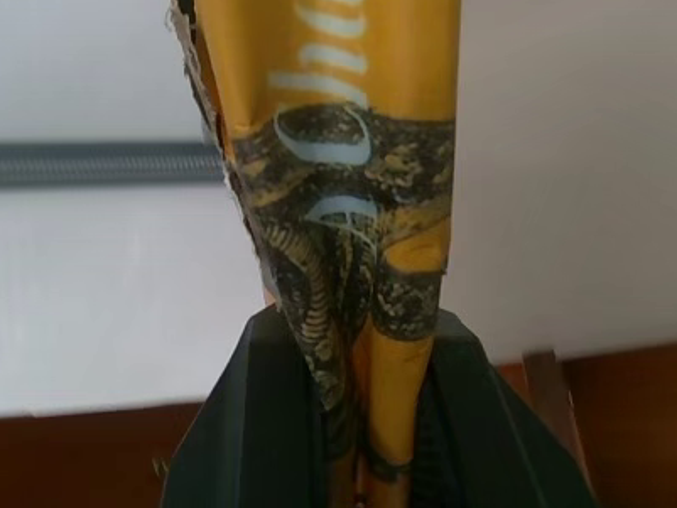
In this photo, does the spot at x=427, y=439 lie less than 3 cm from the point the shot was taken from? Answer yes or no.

no

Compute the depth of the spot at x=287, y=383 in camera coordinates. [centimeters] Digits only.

6.7

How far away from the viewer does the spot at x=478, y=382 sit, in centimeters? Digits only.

7.0

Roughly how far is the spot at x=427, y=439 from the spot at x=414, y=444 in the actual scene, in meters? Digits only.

0.004

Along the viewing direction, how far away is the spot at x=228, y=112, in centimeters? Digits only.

6.0

